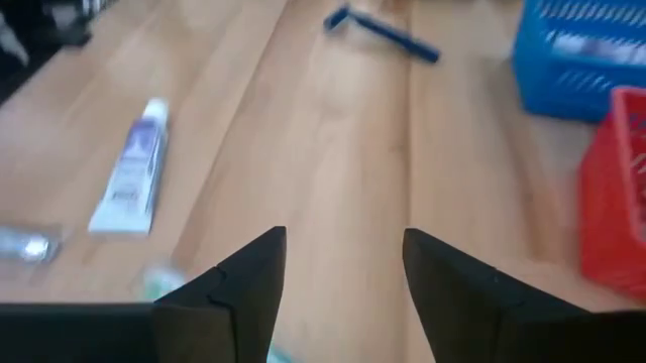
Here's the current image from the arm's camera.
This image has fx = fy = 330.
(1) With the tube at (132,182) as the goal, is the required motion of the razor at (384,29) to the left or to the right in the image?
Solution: left
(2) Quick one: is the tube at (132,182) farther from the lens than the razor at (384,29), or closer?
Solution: closer
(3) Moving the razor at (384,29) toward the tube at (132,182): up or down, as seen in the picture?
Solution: down
